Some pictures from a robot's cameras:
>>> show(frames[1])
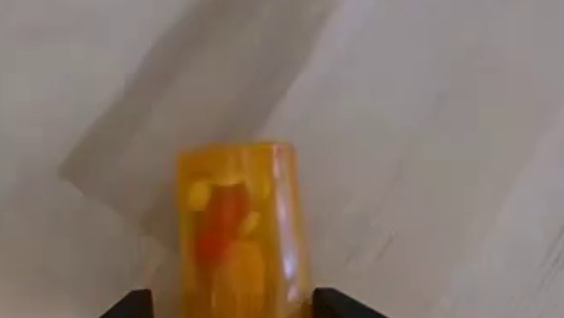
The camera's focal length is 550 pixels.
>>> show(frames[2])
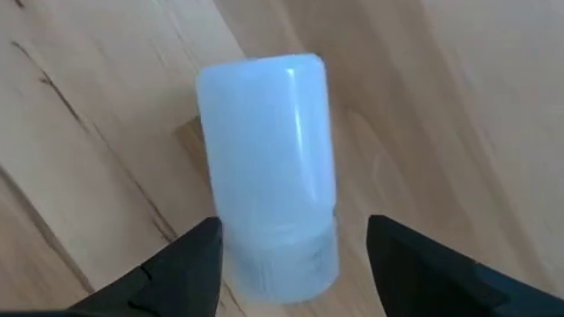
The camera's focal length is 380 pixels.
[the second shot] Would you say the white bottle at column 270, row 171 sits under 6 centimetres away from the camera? no
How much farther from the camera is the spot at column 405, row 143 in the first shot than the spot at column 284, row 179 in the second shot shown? 2.4 centimetres
